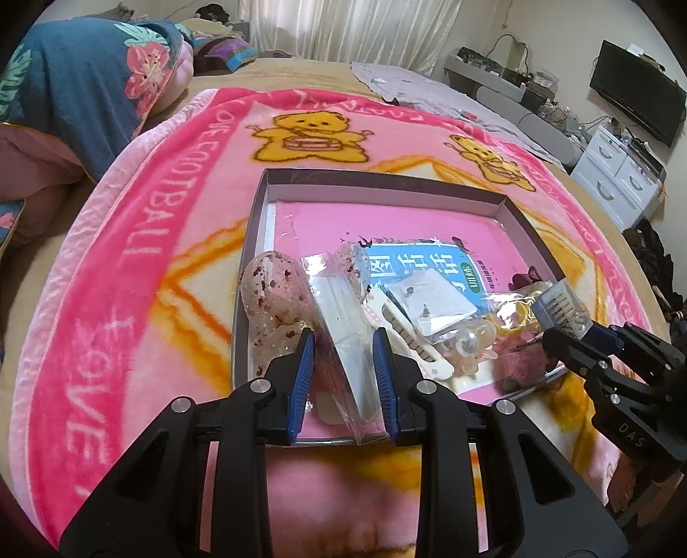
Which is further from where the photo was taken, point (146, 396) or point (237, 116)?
point (237, 116)

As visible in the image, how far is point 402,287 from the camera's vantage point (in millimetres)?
182

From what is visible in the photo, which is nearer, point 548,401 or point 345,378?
point 345,378

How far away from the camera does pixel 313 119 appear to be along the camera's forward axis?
41.4 centimetres

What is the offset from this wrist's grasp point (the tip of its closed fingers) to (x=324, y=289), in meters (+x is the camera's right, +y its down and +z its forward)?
(-0.008, -0.027, -0.007)

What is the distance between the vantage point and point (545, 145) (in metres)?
1.241

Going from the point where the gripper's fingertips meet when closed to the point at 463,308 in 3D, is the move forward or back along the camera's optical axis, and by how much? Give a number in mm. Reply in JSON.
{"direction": "forward", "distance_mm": 22}

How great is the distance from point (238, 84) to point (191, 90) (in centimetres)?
15.4

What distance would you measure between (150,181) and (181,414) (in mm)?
313

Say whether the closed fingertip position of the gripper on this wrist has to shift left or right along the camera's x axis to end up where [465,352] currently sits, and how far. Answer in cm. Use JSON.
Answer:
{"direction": "right", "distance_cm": 7.6}

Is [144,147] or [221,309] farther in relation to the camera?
[144,147]

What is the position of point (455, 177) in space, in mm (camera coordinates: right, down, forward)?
(176, -149, 367)

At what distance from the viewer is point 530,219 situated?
0.342m

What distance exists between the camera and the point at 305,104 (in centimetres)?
45.9

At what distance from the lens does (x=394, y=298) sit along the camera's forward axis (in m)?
0.171

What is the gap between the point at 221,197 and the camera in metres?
0.251

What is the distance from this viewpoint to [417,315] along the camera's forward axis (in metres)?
0.158

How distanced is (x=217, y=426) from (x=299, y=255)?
0.164 meters

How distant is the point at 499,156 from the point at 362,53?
7.332 ft

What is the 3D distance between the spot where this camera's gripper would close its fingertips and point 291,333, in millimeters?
30

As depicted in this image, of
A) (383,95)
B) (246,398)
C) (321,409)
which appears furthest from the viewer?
(383,95)

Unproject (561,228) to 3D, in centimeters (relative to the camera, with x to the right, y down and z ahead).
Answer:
(39.7, -8.2, 35.4)

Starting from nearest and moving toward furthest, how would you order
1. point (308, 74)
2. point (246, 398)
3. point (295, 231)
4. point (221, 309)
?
point (246, 398)
point (221, 309)
point (295, 231)
point (308, 74)

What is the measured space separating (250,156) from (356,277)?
0.250 metres

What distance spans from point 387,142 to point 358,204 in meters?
0.204

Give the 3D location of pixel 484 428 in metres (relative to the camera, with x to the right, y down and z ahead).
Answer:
(0.044, 0.048, 0.064)

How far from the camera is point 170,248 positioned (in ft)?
0.660
